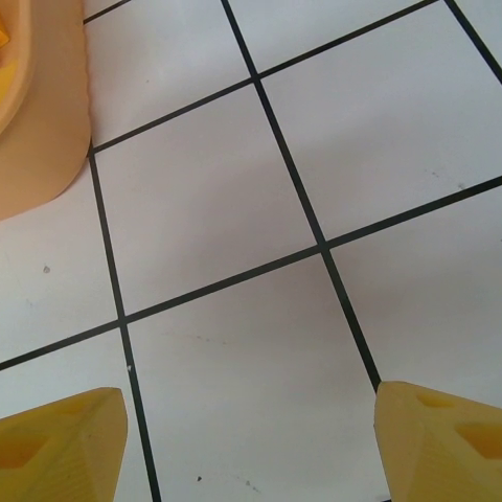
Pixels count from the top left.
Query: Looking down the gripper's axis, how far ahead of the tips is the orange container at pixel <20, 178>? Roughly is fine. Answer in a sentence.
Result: In the pointing direction, the distance still to close between the jaws and the orange container at pixel <20, 178> is 123 millimeters.
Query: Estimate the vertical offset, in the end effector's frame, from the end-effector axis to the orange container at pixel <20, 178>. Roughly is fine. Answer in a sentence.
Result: In the wrist camera image, the vertical offset of the orange container at pixel <20, 178> from the gripper's pointing line is 18 millimeters up.
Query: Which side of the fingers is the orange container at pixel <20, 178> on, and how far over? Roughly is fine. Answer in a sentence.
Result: The left/right displacement of the orange container at pixel <20, 178> relative to the tool tip is 107 millimeters to the left.
